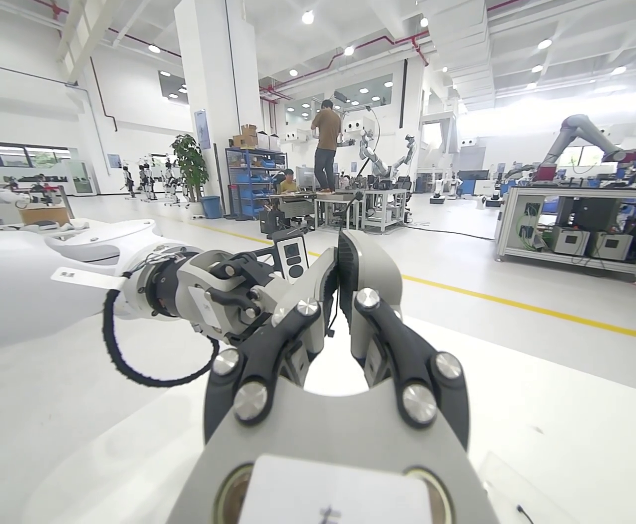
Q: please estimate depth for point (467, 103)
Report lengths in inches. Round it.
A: 253 inches
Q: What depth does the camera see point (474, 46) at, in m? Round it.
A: 4.47 meters
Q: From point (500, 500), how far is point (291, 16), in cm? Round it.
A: 664 centimeters
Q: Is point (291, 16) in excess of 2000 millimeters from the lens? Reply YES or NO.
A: YES
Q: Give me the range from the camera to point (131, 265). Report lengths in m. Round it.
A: 0.20 meters
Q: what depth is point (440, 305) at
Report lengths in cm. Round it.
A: 184 centimeters
